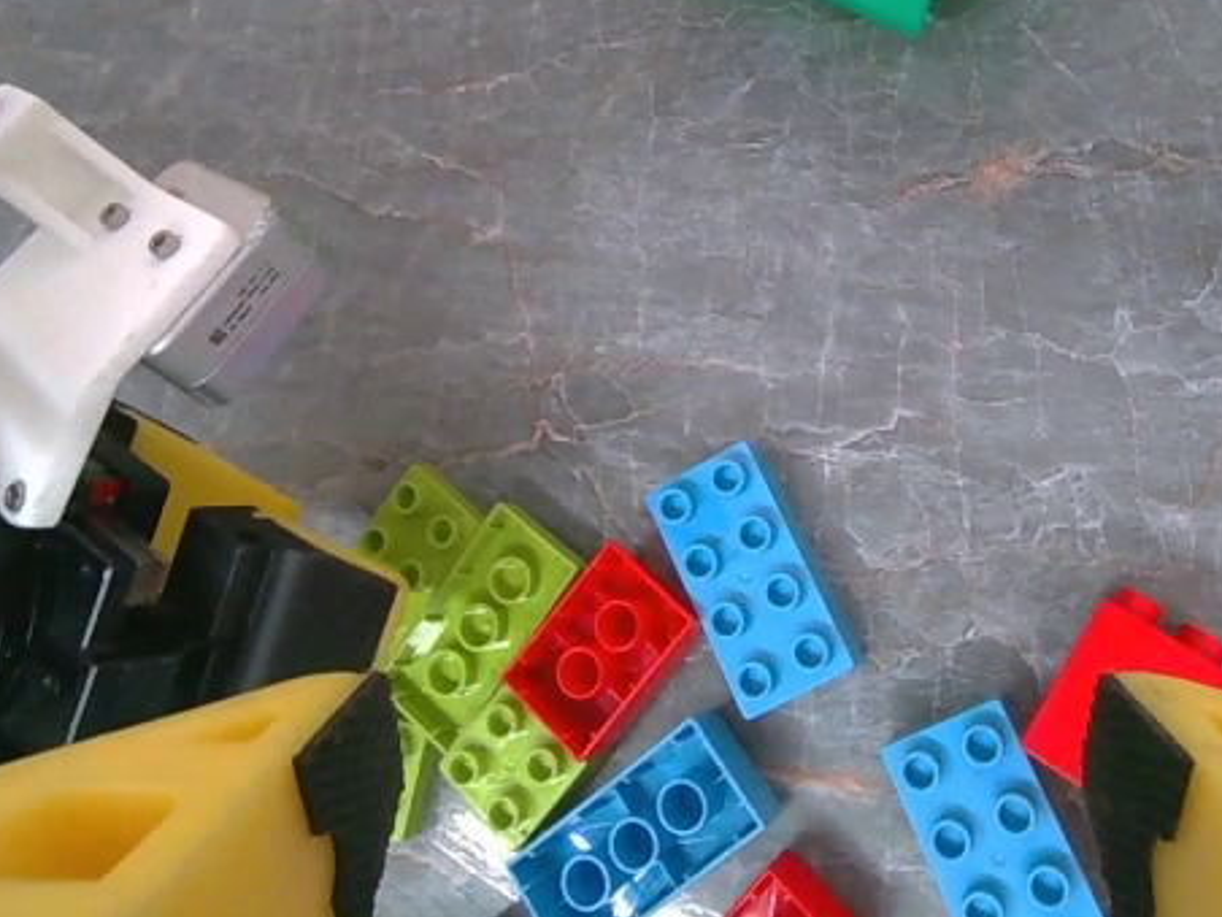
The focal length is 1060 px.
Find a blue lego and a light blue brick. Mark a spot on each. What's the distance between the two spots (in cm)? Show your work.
Blue lego: pixel (774, 628), depth ≈ 26.6 cm
Light blue brick: pixel (690, 799), depth ≈ 26.5 cm
Difference in the image plane ≈ 4.8 cm
Depth difference = 26.6 - 26.5 = 0.1 cm
Total distance = √(difference in the image plane² + depth difference²) = √(4.8² + 0.1²) = 4.8 cm
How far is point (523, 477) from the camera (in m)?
0.316
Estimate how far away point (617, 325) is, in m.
0.318
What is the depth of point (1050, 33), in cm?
29.8
